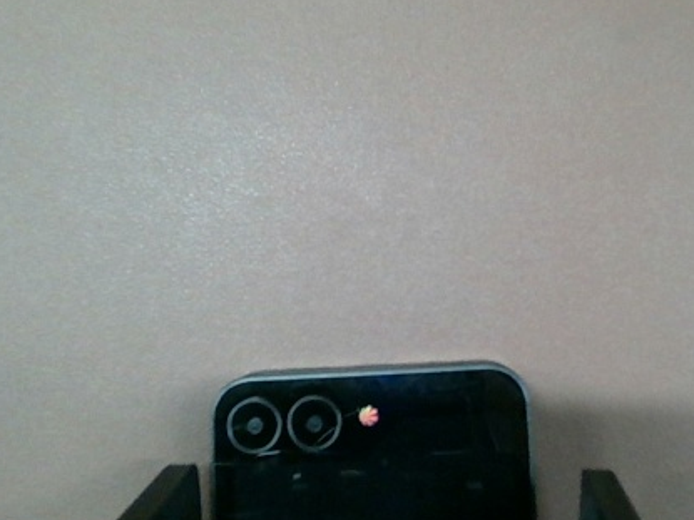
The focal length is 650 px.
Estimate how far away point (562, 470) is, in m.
0.16
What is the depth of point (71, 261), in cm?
16.3
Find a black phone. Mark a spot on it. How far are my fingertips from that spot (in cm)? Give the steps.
Where the fingertips would meet: at (396, 485), depth ≈ 16.4 cm
Black phone: at (373, 489), depth ≈ 15.0 cm
Forward = object depth - fingertip depth = 15.0 - 16.4 = -1.4 cm
Right of the fingertips ≈ -0.4 cm
Down from the fingertips ≈ -0.4 cm
Distance = √(forward² + right² + down²) = √((-1.4)² + (-0.4)² + (-0.4)²) = 1.5 cm
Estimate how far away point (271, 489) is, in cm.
14.9
